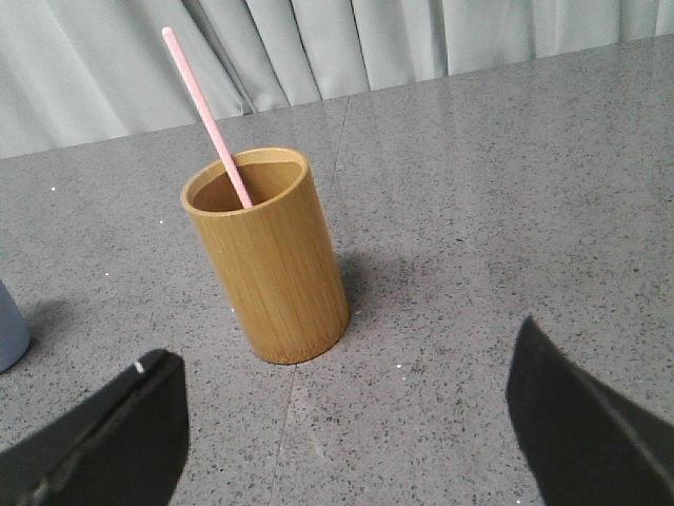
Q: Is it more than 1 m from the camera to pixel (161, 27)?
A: No
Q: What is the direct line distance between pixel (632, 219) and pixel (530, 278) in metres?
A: Roughly 0.101 m
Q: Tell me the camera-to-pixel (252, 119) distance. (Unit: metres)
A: Roughly 0.754 m
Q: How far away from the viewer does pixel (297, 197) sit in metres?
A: Roughly 0.304 m
